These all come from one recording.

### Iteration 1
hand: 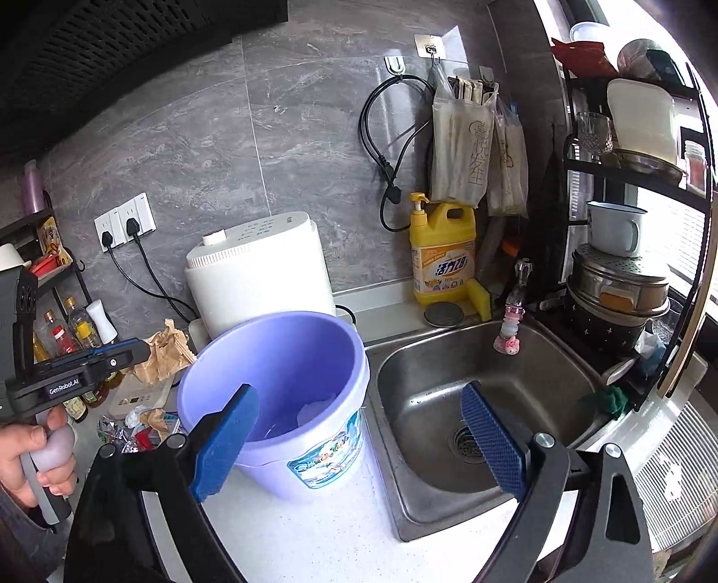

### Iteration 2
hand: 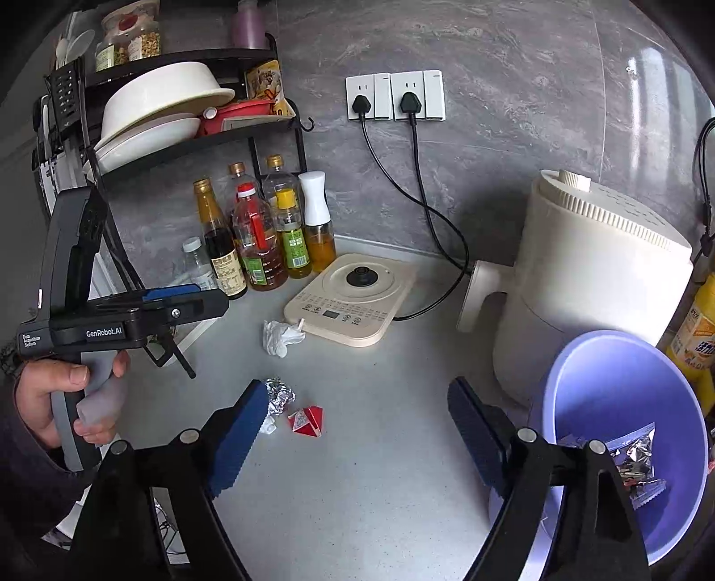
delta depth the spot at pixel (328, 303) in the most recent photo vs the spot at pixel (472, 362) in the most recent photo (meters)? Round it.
0.09 m

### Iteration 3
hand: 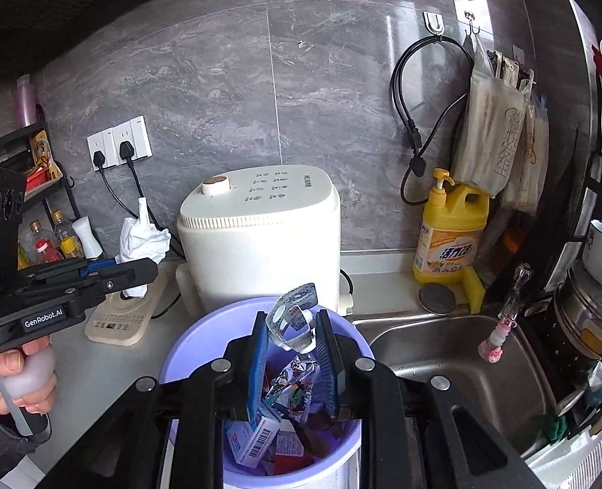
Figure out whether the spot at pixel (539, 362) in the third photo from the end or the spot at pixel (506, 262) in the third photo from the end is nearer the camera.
The spot at pixel (539, 362) in the third photo from the end
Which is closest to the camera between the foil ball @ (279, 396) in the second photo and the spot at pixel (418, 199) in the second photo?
The foil ball @ (279, 396) in the second photo
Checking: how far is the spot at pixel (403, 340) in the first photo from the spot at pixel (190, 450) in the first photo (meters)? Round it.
0.47 m
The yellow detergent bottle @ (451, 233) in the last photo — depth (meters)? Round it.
0.41 m
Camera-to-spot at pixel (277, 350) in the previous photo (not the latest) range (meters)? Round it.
0.38 m
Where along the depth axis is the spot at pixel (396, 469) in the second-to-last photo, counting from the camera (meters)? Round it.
0.25 m
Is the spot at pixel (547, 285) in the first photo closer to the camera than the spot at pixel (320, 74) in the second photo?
No
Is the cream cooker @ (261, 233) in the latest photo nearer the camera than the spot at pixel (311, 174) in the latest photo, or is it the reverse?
The cream cooker @ (261, 233) in the latest photo
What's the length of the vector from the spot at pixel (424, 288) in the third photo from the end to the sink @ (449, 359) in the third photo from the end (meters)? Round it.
0.16 m
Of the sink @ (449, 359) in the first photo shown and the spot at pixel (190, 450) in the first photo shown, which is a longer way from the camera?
The sink @ (449, 359) in the first photo shown
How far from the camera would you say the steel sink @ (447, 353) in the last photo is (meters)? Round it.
0.46 m
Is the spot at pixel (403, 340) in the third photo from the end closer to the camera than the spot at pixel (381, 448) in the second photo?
No
